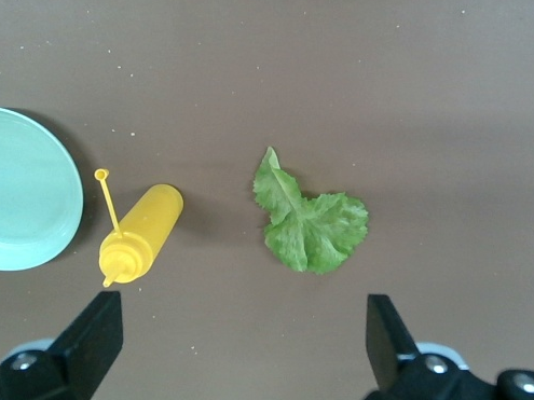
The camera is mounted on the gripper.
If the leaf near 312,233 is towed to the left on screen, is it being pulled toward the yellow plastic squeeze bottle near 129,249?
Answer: yes
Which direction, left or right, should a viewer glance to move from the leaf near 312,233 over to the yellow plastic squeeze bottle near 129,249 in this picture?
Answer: left
